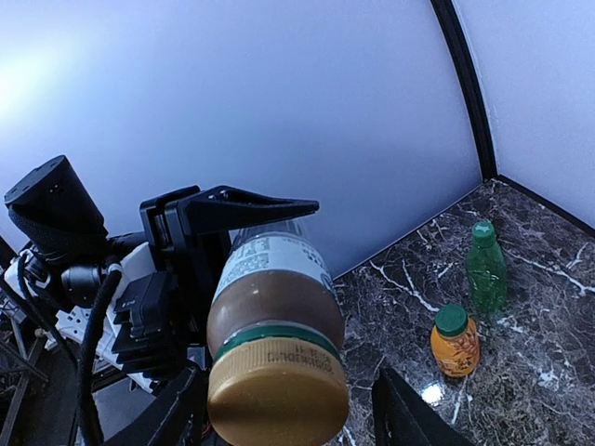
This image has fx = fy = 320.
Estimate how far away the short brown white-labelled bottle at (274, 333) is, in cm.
10.9
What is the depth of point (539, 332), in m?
0.34
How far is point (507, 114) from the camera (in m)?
0.51
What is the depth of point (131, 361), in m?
0.10
